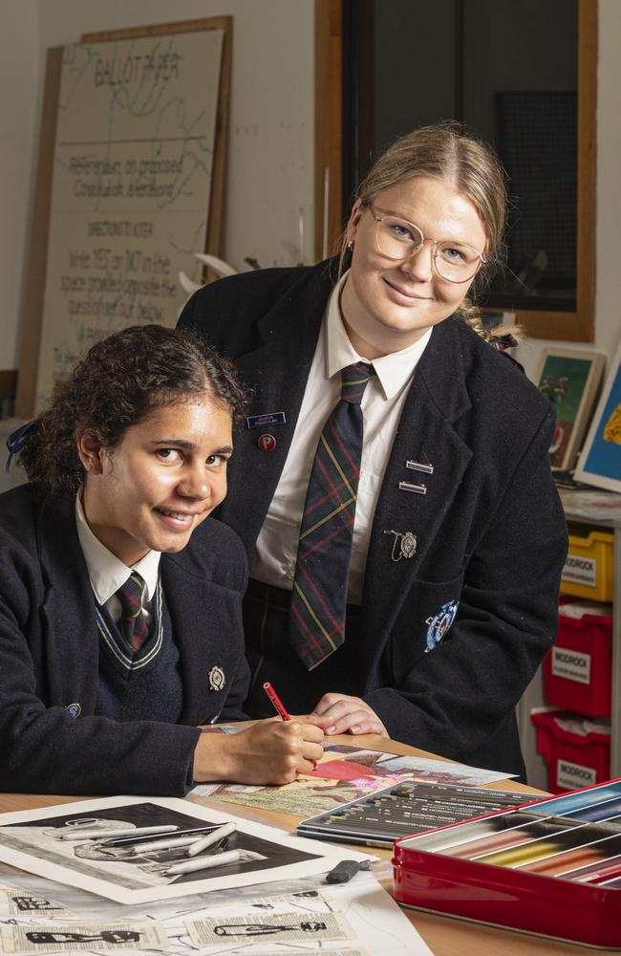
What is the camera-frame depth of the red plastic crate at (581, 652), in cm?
342.6
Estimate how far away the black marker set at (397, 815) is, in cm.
202.2
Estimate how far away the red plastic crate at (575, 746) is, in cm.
349.8
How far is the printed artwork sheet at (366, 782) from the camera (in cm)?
215.2
